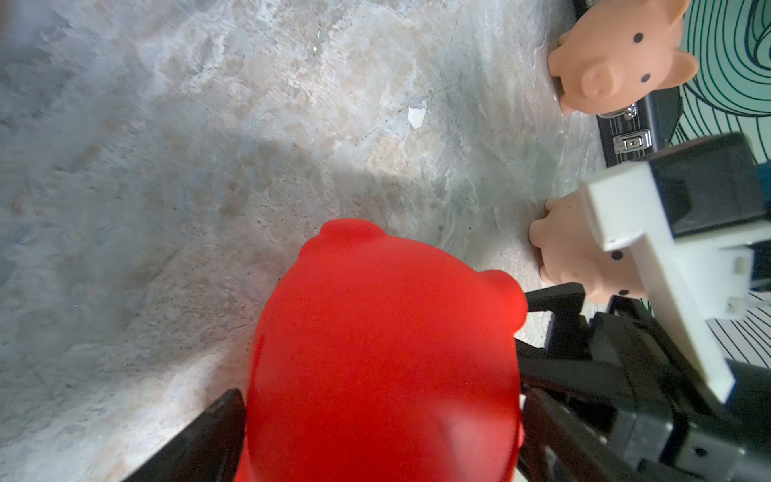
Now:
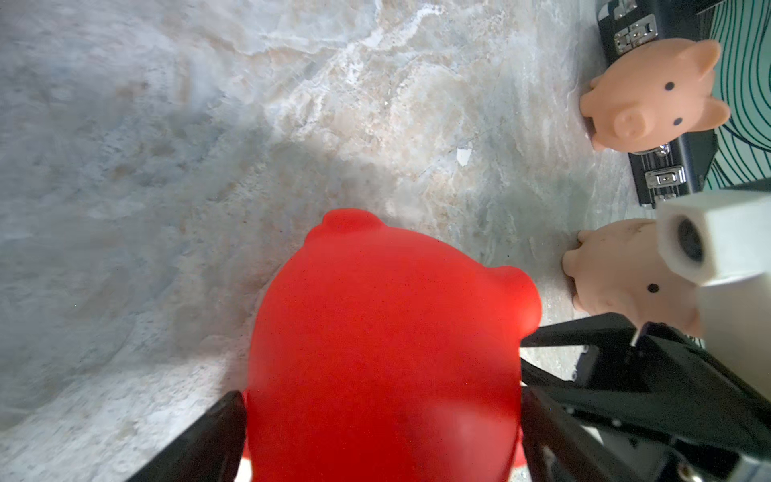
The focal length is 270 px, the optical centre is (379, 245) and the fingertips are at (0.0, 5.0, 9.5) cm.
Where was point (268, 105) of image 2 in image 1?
[143, 43]
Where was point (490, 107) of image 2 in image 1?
[448, 61]
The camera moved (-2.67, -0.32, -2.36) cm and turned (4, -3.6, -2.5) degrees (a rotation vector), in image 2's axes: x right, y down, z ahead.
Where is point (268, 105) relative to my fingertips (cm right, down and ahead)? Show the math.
Same point in image 1: (143, 43)
Lens distortion: small
Corrected for the turn = (143, 43) rotated by (-4, 3.6, 2.5) degrees = (189, 71)
Shift in x = 189 − 268 = -79 px
Pixels from centre = 189 − 379 = -190 px
Depth = (focal length × move right − pixels from centre × move ahead) ÷ shift = (270 × (-2.67) − (-190) × (-2.36)) ÷ (-79) = (-720.9 − 448.4) ÷ (-79) = -1169.3 ÷ (-79) = 14.8 cm
Right of the camera ≈ -6.1 cm
Down from the camera ≈ -7.2 cm
Offset = (right, down, depth) − fingertips = (-6.1, -7.2, 14.8) − (0.0, 5.0, 9.5) = (-6.1, -12.2, 5.3) cm
Would the fingertips close on that exact spot? no
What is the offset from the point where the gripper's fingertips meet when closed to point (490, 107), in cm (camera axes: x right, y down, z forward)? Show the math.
Same point in image 1: (448, 61)
Lens distortion: small
Corrected for the turn = (448, 61) rotated by (-4, 3.6, 2.5) degrees = (470, 88)
Shift in x = 470 − 490 = -20 px
Pixels from centre = 470 − 379 = 91 px
Depth = (focal length × move right − pixels from centre × move ahead) ÷ shift = (270 × (-2.67) − 91 × (-2.36)) ÷ (-20) = (-720.9 − (-214.76)) ÷ (-20) = -506.14 ÷ (-20) = 25.3 cm
Right of the camera ≈ 10.4 cm
Down from the camera ≈ -12.1 cm
Offset = (right, down, depth) − fingertips = (10.4, -12.1, 25.3) − (0.0, 5.0, 9.5) = (10.4, -17.1, 15.8) cm
Would the fingertips close on that exact spot? no
